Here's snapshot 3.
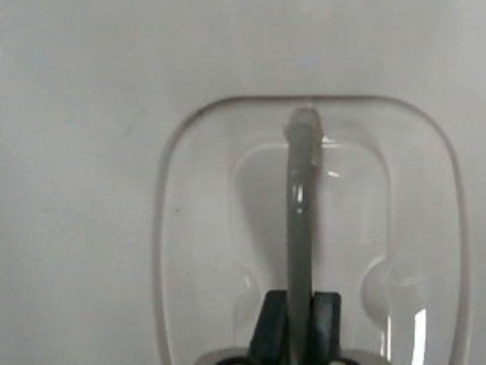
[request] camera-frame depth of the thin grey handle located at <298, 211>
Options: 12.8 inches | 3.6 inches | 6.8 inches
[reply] 6.8 inches
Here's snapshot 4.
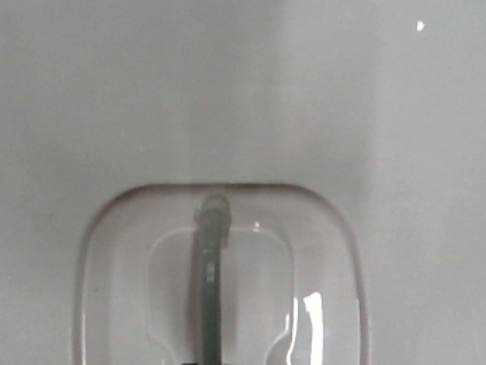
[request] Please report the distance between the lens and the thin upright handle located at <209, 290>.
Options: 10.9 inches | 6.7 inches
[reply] 6.7 inches
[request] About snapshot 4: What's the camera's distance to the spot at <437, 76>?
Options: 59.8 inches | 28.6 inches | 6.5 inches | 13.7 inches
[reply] 6.5 inches
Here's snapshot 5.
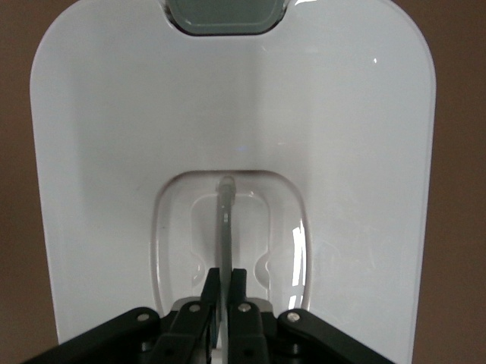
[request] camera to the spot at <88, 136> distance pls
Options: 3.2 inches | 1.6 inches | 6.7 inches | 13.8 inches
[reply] 6.7 inches
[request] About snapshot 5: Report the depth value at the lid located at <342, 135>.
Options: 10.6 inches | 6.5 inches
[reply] 6.5 inches
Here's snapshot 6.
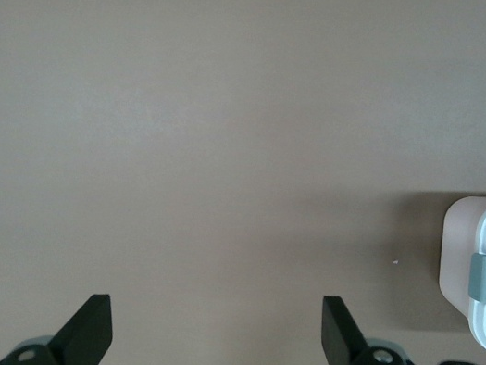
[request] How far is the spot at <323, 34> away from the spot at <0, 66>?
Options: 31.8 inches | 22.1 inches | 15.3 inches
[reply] 22.1 inches
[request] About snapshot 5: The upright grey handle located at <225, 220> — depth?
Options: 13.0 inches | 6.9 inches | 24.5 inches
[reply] 6.9 inches
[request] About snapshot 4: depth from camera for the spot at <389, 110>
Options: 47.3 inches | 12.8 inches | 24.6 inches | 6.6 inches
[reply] 6.6 inches
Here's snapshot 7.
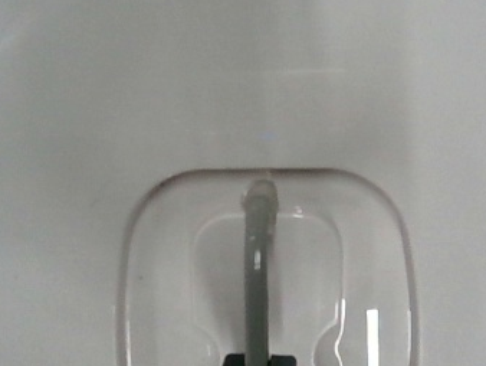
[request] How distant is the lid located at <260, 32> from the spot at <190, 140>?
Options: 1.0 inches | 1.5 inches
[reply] 1.5 inches
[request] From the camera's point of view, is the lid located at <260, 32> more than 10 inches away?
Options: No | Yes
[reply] No
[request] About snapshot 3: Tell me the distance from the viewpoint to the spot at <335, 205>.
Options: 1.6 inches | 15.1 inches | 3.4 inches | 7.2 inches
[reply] 7.2 inches
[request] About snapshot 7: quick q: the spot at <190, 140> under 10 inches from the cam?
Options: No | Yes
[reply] Yes
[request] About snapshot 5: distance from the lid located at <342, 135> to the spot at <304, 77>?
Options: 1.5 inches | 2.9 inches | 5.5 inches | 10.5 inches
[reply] 1.5 inches
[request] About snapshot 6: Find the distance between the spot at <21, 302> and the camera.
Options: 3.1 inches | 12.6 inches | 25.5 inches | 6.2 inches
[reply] 25.5 inches
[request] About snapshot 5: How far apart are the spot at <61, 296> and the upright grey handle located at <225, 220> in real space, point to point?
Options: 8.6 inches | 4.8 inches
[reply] 4.8 inches
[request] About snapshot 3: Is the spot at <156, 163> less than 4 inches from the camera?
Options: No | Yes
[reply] No
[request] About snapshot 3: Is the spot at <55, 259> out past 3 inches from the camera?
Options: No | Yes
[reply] Yes
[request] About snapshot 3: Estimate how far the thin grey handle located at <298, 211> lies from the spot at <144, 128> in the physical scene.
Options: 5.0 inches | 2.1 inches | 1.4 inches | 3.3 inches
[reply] 2.1 inches
